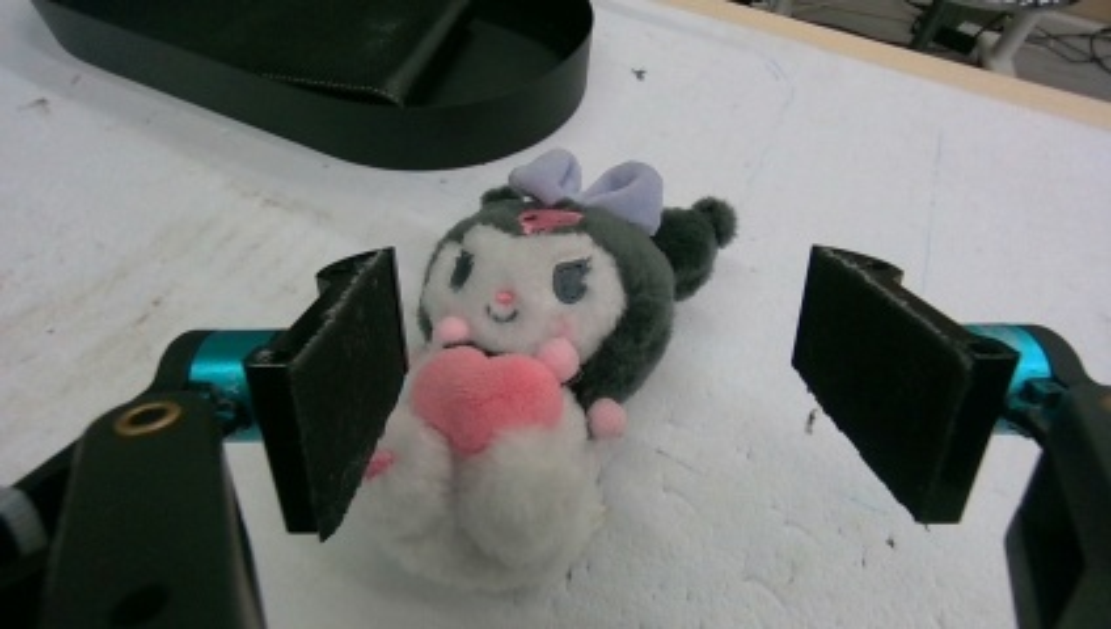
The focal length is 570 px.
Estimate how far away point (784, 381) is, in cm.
18.0
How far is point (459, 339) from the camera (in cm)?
13.4
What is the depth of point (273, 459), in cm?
7.3
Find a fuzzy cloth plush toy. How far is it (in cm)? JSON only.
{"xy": [525, 381], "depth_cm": 11.8}
